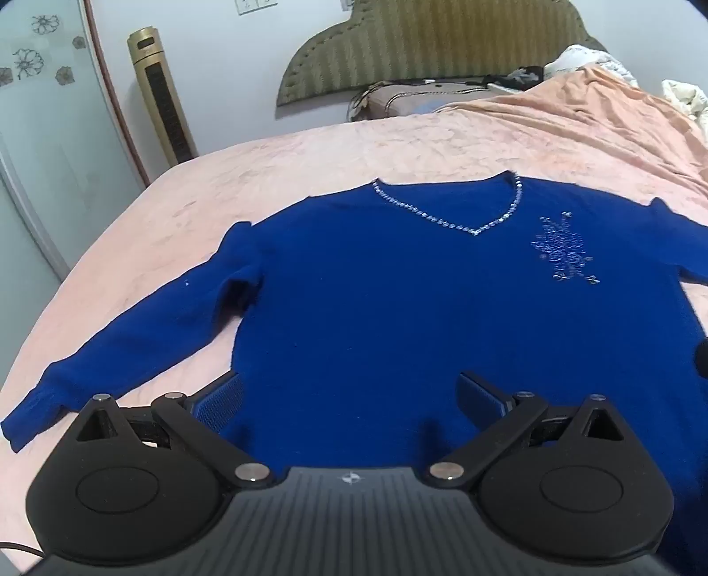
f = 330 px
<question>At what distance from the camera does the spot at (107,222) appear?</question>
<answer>~101.1 cm.</answer>
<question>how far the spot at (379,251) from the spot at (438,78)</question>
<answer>~141.6 cm.</answer>
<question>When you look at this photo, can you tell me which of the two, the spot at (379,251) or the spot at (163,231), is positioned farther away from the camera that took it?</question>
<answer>The spot at (163,231).</answer>
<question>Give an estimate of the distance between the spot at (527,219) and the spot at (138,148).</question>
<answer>~163.7 cm.</answer>
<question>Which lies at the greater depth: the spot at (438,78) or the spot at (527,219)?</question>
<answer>The spot at (438,78).</answer>
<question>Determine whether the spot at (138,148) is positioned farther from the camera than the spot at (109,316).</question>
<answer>Yes.</answer>
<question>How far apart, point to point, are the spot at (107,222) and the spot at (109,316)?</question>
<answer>~101.1 cm.</answer>
